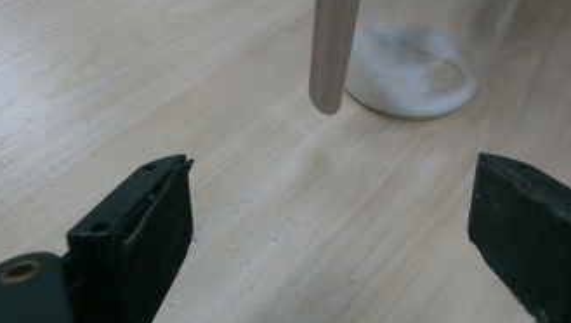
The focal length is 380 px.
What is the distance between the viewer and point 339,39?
0.133 m

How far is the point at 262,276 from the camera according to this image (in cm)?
14.6

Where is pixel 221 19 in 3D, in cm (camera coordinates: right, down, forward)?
(-4.2, -9.3, 24.7)

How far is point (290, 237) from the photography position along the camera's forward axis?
0.511 feet

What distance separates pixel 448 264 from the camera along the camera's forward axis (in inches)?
5.77

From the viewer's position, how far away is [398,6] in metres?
0.145

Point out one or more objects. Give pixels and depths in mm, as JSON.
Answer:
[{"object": "jar", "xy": [433, 35], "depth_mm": 152}, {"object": "beige clasp", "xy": [334, 28], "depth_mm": 131}]

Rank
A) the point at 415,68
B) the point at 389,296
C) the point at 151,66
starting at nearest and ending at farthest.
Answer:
the point at 389,296
the point at 415,68
the point at 151,66

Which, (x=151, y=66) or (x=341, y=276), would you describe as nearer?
(x=341, y=276)

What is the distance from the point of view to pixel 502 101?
197mm

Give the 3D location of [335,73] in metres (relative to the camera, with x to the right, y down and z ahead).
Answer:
(0.020, -0.034, 0.144)

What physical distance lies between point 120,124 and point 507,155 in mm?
193

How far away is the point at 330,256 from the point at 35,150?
0.148m

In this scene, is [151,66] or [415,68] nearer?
[415,68]

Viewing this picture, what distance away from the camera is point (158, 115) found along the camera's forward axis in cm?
19.7

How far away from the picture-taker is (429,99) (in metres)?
0.181

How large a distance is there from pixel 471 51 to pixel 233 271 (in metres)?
0.139
